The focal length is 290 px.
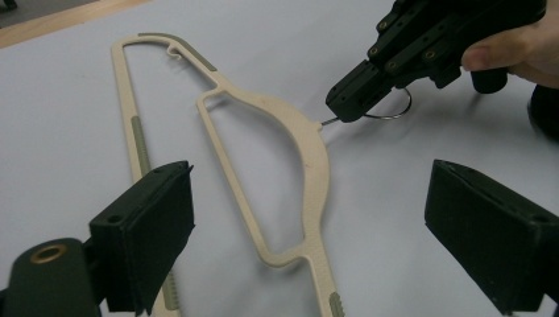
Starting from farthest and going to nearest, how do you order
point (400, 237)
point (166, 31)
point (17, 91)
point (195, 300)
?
point (166, 31) > point (17, 91) > point (400, 237) > point (195, 300)

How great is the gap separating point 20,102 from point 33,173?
8.7cm

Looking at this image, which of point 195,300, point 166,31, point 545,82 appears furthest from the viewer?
point 166,31

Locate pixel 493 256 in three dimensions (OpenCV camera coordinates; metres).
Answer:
(0.053, 0.024, 0.071)

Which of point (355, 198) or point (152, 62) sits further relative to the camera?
point (152, 62)

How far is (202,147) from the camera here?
21.7cm

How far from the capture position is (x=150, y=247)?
0.070m

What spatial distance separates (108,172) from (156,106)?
0.072 metres

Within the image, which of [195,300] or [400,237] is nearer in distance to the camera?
[195,300]

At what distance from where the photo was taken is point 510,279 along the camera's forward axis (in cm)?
6.6

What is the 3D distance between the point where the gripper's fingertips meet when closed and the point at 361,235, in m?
0.087

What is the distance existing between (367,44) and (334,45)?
4.0 cm

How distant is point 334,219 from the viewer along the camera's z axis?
184mm

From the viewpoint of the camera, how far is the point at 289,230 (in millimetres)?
178

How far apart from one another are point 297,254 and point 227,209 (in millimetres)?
53

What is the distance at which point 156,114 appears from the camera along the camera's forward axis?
0.778 feet

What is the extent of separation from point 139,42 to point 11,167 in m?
0.172

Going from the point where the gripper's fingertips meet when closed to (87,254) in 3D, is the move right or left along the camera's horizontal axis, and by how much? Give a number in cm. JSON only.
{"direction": "left", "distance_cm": 5.2}

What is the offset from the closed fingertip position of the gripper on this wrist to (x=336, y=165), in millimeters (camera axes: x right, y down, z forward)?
(33, -2, 100)

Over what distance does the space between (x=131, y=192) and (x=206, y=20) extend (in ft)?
1.074

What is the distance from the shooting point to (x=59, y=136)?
0.705ft

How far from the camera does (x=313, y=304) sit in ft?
0.495

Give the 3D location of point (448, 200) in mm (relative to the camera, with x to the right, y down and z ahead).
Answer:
(51, 12, 86)

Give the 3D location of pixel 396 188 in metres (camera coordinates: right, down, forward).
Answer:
(0.083, 0.021, 0.203)

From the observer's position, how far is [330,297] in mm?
150

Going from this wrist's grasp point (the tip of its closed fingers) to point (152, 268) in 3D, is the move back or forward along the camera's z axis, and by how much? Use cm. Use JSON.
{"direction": "back", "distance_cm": 4.2}

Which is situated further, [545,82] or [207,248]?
[545,82]
